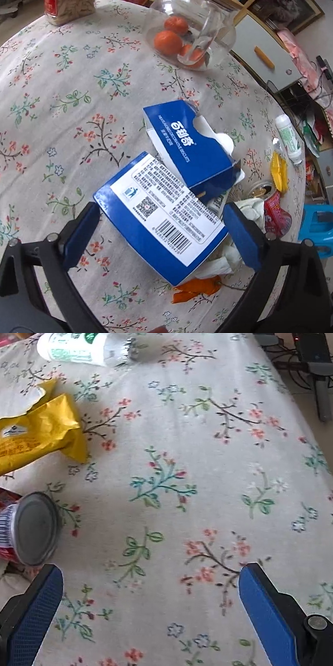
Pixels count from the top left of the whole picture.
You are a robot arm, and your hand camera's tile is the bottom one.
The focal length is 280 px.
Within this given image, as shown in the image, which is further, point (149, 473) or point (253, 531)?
point (149, 473)

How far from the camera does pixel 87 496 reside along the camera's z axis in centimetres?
20.2

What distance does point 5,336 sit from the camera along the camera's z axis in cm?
68.7

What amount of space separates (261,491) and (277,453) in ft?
0.116

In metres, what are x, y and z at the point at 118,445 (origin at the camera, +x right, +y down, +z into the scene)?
(-0.038, -0.043, 0.216)

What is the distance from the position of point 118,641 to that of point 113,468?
126 millimetres

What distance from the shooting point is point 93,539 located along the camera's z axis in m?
0.189

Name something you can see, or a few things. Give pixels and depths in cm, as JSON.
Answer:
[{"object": "flowered tablecloth", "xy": [194, 458], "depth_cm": 20.2}, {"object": "tipped red can", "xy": [2, 525], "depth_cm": 14.6}]

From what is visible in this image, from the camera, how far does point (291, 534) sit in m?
0.172

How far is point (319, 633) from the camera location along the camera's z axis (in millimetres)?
67

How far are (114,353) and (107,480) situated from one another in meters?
0.124

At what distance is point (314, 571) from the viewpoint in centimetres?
16.1

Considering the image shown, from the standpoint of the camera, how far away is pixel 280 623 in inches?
2.92

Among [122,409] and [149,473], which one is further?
[122,409]

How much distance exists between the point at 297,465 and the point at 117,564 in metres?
0.148

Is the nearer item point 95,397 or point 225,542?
point 225,542

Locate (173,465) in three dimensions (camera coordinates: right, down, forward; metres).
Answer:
(0.005, -0.024, 0.202)

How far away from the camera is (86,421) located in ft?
0.755
